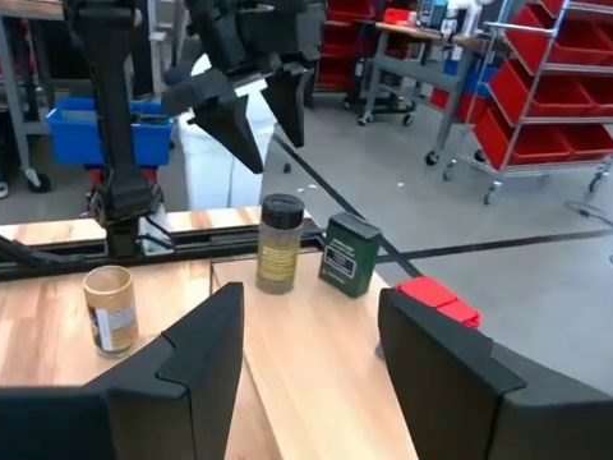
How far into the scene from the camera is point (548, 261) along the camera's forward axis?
2.46 m

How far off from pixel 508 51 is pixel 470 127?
1.834ft

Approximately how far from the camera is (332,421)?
1.097ft

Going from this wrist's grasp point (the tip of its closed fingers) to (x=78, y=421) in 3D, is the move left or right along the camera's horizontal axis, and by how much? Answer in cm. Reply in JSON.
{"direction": "left", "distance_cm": 2.1}

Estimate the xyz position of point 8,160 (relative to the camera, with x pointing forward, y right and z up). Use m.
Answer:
(2.309, -1.768, 0.413)

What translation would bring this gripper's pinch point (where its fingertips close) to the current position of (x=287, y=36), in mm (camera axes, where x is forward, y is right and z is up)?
(233, -18, 179)

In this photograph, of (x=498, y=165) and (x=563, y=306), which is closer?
(x=563, y=306)

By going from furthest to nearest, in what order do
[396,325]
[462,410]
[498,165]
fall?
[498,165] → [396,325] → [462,410]

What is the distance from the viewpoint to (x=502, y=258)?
7.899ft

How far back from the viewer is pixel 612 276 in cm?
239.7

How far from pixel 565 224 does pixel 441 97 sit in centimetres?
139.9

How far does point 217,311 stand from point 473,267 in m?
2.38

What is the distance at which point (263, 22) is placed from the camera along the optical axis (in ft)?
1.13

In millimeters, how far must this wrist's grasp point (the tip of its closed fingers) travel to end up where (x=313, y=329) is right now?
325

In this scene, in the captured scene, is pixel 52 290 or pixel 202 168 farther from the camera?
pixel 202 168

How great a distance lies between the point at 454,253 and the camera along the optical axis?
7.830 feet

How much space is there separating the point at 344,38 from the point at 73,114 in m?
3.35

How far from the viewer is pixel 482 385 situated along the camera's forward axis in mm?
65

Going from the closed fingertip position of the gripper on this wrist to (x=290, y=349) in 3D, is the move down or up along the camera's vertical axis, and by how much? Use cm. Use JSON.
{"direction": "down", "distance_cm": 9.5}

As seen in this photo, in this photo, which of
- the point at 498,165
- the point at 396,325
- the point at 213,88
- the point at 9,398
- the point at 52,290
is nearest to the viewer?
the point at 9,398

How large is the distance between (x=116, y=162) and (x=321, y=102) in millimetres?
4697

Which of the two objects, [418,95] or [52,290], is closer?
[52,290]

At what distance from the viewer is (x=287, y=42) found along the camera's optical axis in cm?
34.6

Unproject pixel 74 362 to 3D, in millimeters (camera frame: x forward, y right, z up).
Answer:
(514, -302, -172)

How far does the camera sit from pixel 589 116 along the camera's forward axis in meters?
3.07

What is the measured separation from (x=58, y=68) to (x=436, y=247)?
3054 millimetres

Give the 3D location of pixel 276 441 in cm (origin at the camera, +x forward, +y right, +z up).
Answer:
(31.2, -2.3, -16.1)
